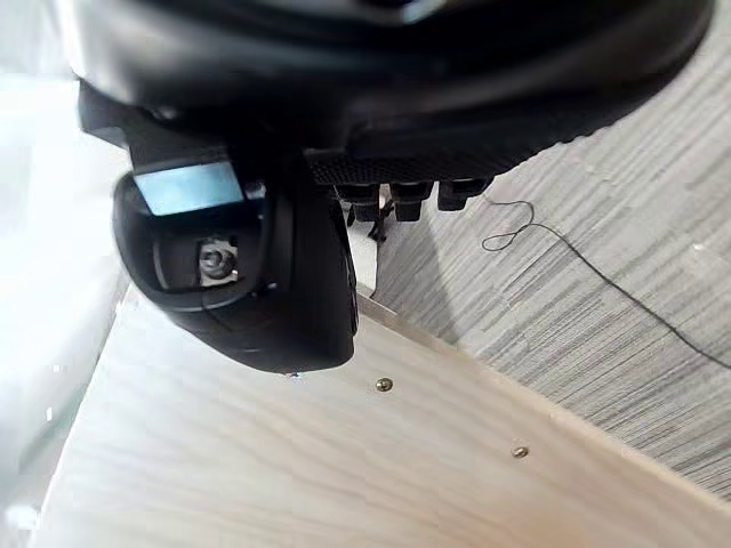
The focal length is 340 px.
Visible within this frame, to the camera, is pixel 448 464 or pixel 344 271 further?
pixel 448 464

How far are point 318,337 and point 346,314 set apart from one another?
1.4 cm

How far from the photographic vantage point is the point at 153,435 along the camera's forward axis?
0.469 ft

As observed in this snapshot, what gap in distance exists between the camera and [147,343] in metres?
0.133

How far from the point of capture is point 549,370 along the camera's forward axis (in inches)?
37.71

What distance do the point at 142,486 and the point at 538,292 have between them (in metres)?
1.173

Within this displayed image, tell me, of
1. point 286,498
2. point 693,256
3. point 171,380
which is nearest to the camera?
point 171,380

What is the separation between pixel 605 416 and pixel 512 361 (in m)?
0.313

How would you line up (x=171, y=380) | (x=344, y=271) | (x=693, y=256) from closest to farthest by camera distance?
(x=344, y=271)
(x=171, y=380)
(x=693, y=256)

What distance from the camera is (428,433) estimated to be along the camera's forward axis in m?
0.166

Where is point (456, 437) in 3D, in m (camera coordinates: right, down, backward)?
(0.041, 0.077, -0.168)

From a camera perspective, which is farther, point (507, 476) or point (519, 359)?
point (519, 359)

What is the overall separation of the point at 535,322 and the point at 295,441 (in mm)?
1069

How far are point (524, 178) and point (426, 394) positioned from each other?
5.199 ft

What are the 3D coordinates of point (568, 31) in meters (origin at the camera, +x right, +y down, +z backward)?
(0.025, -0.031, -0.043)

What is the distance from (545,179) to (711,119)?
21.21 inches

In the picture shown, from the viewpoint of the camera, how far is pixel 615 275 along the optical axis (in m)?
0.919

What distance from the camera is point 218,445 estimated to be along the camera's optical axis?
0.151 metres

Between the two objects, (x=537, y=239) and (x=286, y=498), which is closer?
(x=286, y=498)

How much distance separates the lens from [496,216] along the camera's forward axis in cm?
157.1

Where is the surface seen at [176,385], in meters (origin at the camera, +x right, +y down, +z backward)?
(-0.079, 0.043, -0.140)

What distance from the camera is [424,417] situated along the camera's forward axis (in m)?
0.163

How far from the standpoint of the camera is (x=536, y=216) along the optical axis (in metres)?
1.320
